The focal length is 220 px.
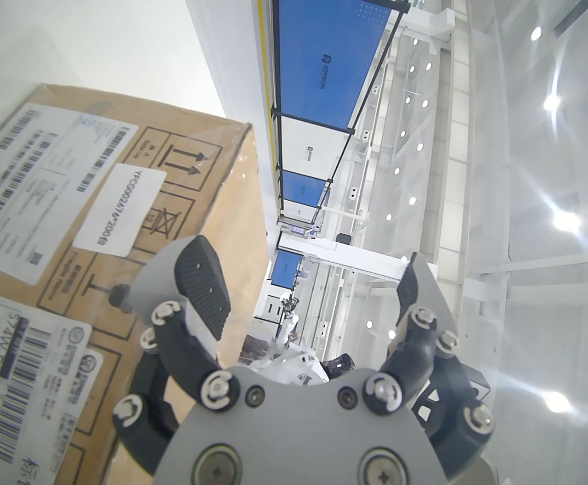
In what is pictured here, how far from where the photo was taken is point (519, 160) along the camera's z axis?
358.1 cm

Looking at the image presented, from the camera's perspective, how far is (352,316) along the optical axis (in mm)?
6471

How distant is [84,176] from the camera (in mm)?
103

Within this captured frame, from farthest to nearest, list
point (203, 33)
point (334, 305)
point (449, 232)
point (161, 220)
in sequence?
point (334, 305)
point (449, 232)
point (203, 33)
point (161, 220)

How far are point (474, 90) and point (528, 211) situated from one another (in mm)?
3352

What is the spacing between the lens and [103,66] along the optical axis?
0.575 feet

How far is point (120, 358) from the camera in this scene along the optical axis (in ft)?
0.273

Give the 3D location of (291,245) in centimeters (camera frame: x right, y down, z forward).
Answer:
(-24.1, 7.5, 649.6)

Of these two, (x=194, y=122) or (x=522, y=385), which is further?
(x=522, y=385)

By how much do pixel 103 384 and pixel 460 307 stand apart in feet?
18.240

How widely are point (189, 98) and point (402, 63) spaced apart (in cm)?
896.7

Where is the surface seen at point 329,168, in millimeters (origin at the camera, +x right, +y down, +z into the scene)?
(501, -1272, 3754)

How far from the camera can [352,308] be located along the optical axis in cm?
652.3

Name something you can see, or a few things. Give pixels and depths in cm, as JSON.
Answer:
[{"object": "box", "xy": [220, 193], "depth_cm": 11.2}]

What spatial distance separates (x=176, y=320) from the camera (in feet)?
0.235

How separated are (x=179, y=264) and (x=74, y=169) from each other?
8.3 centimetres

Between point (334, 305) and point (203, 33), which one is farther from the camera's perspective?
point (334, 305)

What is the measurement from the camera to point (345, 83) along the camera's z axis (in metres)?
2.291
